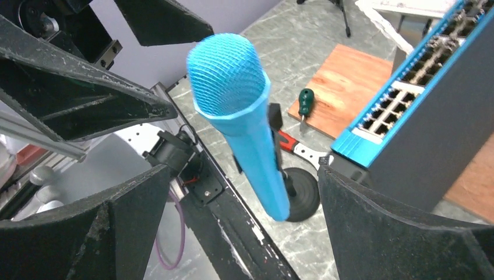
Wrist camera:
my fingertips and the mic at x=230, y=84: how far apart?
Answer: 50 millimeters
